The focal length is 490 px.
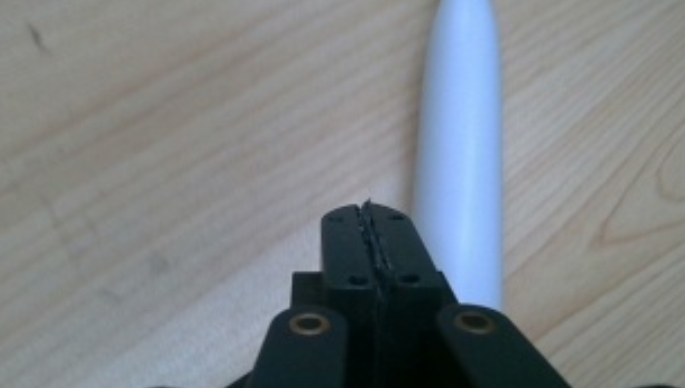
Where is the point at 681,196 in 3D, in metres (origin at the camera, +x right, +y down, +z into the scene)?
(0.108, 0.001, 0.162)

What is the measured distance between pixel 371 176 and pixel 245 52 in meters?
0.07

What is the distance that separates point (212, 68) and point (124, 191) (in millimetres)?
53

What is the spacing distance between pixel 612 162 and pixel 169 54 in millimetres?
155

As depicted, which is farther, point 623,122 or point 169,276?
point 623,122

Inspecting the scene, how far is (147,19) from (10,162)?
0.231 feet

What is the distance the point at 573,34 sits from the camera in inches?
7.41

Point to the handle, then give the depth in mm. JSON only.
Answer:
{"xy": [459, 160], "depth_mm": 142}

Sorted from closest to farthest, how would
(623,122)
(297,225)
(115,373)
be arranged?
1. (115,373)
2. (297,225)
3. (623,122)

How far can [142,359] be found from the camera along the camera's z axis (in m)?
0.13

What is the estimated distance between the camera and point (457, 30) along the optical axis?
0.536 ft

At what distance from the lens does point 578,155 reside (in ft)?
0.55

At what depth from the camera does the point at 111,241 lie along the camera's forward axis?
14.2 cm

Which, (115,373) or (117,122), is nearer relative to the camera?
(115,373)

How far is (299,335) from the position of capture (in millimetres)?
69

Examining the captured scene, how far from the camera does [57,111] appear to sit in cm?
15.9

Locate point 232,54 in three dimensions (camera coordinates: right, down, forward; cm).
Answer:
(-4.0, -4.9, 17.4)

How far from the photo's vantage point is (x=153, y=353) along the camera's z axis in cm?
12.9
